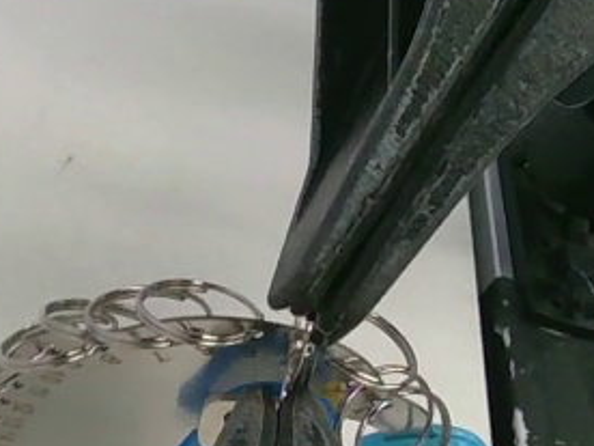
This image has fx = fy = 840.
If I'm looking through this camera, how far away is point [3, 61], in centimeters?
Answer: ~39.9 cm.
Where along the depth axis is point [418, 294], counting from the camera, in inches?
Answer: ~15.8 in.
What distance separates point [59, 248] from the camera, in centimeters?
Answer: ~34.3 cm.
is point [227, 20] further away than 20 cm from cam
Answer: Yep.
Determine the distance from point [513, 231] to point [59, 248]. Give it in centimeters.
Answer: ~23.4 cm.
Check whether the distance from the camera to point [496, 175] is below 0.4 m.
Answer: Nope.
